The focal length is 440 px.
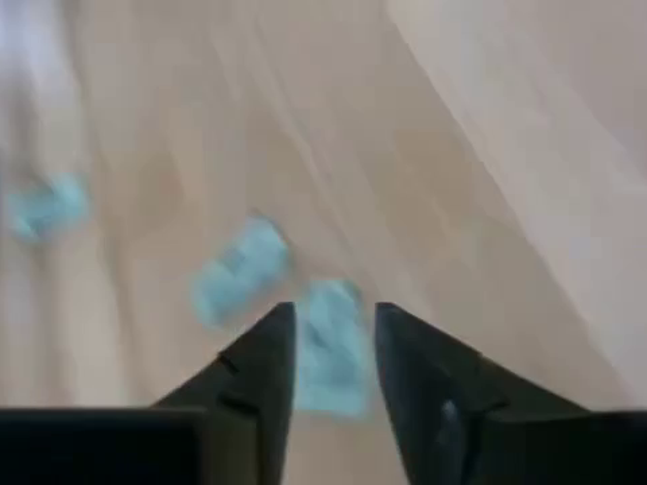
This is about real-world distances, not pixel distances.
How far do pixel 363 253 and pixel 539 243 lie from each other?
72 mm

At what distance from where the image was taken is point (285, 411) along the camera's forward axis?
0.081 meters

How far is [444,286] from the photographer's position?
18.7 centimetres

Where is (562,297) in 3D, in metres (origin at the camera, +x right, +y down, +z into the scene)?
(0.091, 0.021, 0.173)

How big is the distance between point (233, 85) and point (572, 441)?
0.815 feet

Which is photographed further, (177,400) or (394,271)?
(394,271)

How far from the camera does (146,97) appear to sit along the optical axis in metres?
0.272

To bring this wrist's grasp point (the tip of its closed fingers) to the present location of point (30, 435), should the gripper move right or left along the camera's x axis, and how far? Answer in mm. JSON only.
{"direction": "left", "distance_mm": 26}

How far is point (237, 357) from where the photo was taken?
7.3 centimetres

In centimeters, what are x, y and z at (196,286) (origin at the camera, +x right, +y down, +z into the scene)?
(-6.6, 2.3, 22.1)

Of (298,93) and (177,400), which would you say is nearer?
(177,400)

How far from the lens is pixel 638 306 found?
0.166 m

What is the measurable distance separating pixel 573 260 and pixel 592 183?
0.033 metres

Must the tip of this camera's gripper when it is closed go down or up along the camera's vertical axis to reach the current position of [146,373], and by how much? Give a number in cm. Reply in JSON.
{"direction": "down", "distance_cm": 4.8}

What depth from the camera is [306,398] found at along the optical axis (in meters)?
0.190

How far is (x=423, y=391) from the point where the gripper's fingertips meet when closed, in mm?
37

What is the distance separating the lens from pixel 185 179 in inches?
9.55

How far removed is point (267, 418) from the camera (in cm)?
6.2

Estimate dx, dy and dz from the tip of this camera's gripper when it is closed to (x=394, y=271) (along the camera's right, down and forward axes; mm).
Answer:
(29, -6, 85)

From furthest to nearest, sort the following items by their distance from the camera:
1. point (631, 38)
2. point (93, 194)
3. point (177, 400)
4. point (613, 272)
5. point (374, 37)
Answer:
point (93, 194) > point (374, 37) > point (631, 38) > point (613, 272) > point (177, 400)

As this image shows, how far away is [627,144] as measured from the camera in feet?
0.599

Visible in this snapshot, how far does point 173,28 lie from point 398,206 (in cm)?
20.0

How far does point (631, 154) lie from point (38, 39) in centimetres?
39.7

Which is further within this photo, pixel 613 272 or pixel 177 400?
pixel 613 272

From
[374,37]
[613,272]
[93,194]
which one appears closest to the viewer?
[613,272]

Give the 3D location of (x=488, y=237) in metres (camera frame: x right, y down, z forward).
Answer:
(0.068, -0.002, 0.187)

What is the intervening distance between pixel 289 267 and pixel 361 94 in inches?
3.76
